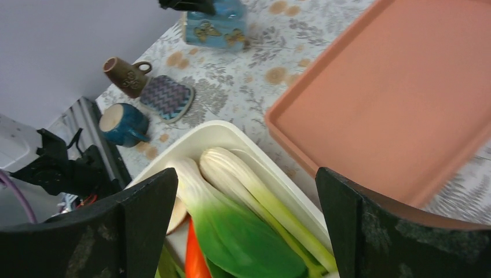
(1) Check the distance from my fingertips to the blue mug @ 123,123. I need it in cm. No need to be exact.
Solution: 41
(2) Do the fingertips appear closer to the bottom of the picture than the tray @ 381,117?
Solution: yes
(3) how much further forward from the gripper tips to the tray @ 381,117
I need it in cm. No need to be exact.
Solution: 16
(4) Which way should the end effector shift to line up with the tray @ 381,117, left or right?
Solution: right
